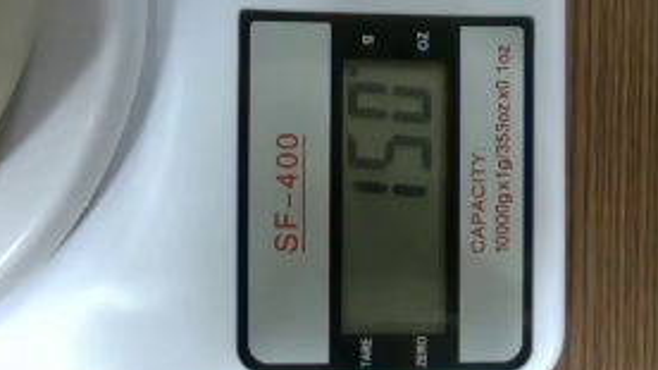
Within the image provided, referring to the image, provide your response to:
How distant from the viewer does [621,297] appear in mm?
157

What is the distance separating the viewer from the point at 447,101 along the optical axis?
14.7 cm

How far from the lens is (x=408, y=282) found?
5.77 inches

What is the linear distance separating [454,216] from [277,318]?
38mm

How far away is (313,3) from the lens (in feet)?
0.494

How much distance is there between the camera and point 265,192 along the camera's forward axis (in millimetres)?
149

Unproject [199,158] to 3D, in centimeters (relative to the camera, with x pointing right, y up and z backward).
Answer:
(-2.4, 0.5, -15.1)

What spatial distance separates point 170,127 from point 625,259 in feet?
0.314

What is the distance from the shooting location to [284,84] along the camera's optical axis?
15.0cm

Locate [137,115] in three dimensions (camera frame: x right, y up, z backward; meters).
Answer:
(-0.035, 0.013, -0.153)

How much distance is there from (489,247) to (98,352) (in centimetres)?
7.7

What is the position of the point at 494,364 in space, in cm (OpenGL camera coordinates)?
(3.2, -3.4, -14.4)

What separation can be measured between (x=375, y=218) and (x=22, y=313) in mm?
69

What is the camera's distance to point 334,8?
150 mm

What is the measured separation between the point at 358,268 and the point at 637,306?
0.061 metres

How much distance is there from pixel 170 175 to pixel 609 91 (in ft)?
0.297

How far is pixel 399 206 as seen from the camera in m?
0.147

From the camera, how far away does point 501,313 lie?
0.145 meters
